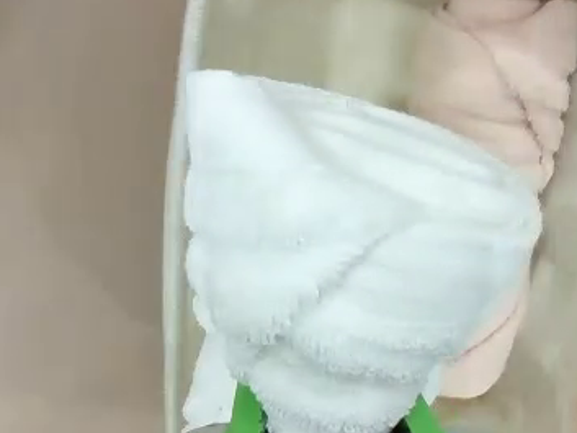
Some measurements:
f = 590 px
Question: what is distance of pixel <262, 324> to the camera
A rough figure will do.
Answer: Around 0.12 m.

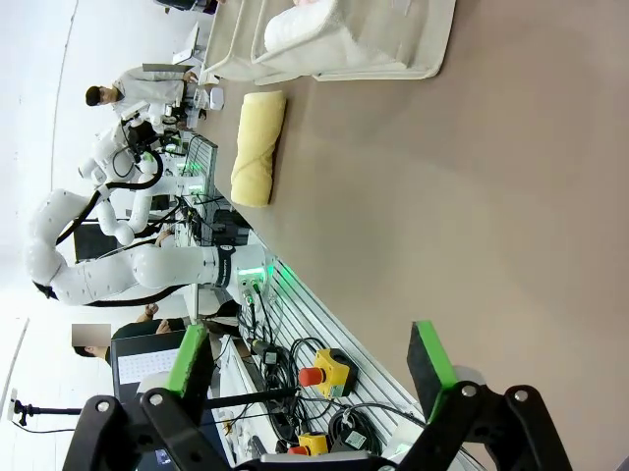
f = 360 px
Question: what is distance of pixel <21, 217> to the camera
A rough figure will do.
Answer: Around 3.08 m.

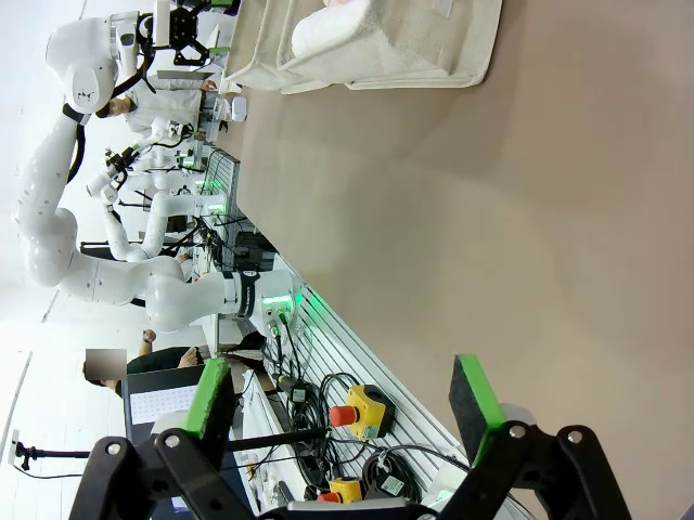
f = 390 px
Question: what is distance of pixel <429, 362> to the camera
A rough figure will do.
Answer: Around 0.38 m.

